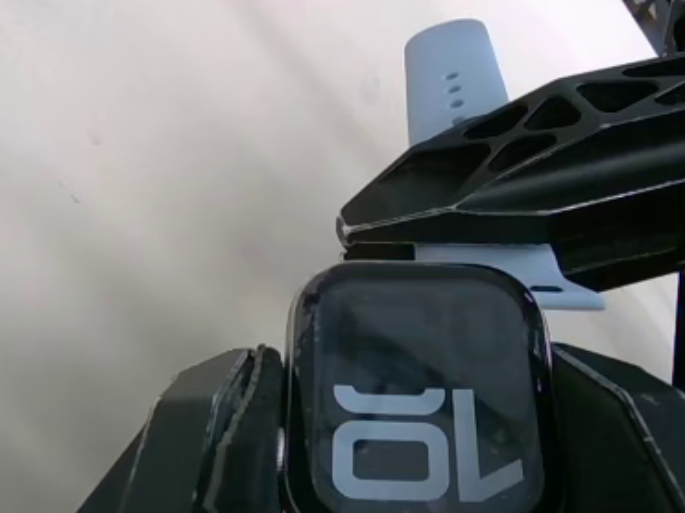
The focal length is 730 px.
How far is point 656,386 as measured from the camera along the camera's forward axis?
3.05 inches

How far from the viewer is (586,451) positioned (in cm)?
8.2

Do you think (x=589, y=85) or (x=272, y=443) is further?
(x=589, y=85)

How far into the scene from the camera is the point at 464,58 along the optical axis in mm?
151

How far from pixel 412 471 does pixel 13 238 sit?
0.315 ft

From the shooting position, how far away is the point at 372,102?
245 millimetres

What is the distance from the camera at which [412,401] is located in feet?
0.293

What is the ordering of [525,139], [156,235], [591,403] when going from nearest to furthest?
[591,403]
[525,139]
[156,235]

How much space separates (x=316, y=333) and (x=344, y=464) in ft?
0.059

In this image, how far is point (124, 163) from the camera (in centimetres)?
16.7

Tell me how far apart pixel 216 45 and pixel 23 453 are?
0.123 meters

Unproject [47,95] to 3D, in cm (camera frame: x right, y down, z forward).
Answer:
(-6.4, -3.5, 16.1)

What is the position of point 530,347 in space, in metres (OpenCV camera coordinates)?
(0.024, 0.012, 0.094)

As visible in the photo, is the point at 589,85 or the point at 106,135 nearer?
the point at 589,85

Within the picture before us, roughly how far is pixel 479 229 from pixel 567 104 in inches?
0.96

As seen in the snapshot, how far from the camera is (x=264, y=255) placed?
0.605 feet

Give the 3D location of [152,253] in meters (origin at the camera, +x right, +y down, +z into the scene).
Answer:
(-0.042, 0.000, 0.162)

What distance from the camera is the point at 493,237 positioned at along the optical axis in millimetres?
105

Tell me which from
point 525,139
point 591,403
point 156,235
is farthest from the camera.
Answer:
point 156,235

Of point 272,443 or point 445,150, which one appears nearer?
point 272,443

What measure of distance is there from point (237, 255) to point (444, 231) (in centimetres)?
8.3

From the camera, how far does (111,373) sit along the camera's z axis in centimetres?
14.3
